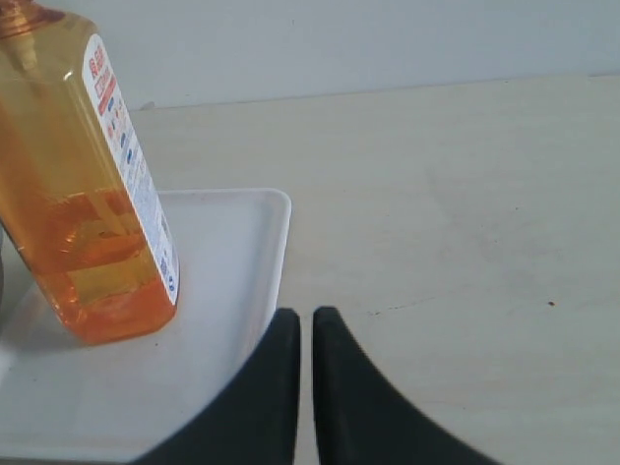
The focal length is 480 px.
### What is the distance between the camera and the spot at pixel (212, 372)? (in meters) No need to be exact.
Around 0.33 meters.

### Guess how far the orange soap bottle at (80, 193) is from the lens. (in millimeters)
About 274 millimeters.

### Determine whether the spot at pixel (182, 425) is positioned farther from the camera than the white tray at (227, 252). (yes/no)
No

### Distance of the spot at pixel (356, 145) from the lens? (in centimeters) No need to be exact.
56 centimeters.

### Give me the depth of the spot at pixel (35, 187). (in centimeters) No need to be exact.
Approximately 26 centimeters.

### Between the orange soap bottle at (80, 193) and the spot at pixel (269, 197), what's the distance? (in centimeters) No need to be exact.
I'd say 22 centimeters.

